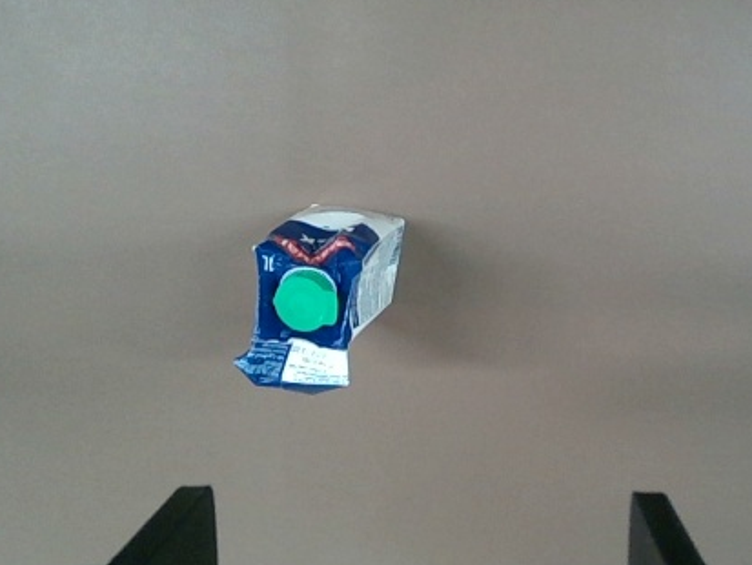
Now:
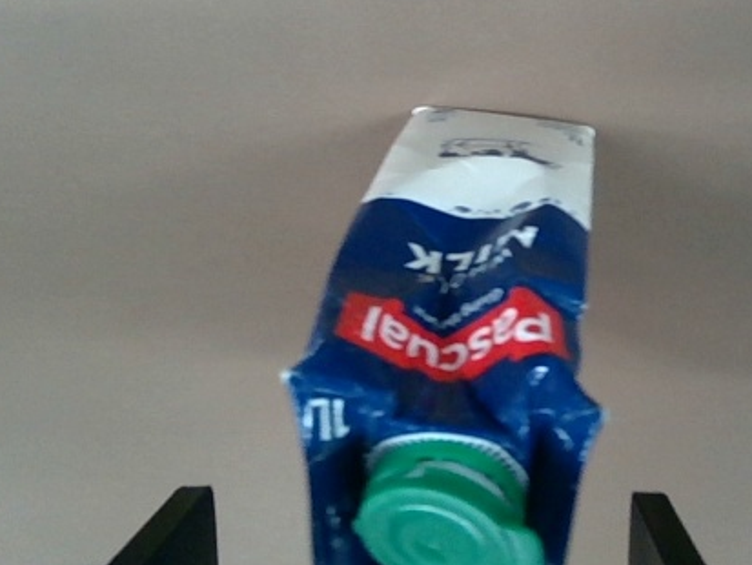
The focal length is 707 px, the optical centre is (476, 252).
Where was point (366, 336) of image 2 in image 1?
[282, 244]
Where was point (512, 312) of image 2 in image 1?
[337, 242]
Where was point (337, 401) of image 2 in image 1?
[271, 257]
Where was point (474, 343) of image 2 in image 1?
[322, 254]
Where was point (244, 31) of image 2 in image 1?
[224, 161]
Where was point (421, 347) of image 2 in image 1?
[302, 256]
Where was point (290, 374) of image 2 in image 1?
[255, 247]
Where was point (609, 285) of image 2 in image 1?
[414, 308]
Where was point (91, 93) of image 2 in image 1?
[130, 189]
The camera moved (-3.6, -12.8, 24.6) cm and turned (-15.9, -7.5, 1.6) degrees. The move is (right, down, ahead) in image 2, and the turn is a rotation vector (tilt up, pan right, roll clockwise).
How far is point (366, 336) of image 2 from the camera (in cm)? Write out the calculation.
Same point in image 1: (282, 244)
Lens distortion: small
Without the rotation = (282, 244) rotated by (15.9, 7.5, -1.6) degrees = (370, 49)
Disparity in y = 49 - 336 = -287 px
Pixels from centre = 49 - 252 = -203 px
Depth = (focal length * move down - pixels from centre * move ahead) / disparity = (707 * (-12.8) - (-203) * 24.6) / (-287) = (-9049.6 - (-4993.8)) / (-287) = -4055.8 / (-287) = 14.1 cm
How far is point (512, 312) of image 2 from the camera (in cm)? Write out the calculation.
Same point in image 1: (337, 242)
Lens distortion: small
Without the rotation = (337, 242) rotated by (15.9, 7.5, -1.6) degrees = (425, 44)
Disparity in y = 44 - 312 = -268 px
Pixels from centre = 44 - 252 = -208 px
Depth = (focal length * move down - pixels from centre * move ahead) / disparity = (707 * (-12.8) - (-208) * 24.6) / (-268) = (-9049.6 - (-5116.8)) / (-268) = -3932.8 / (-268) = 14.7 cm
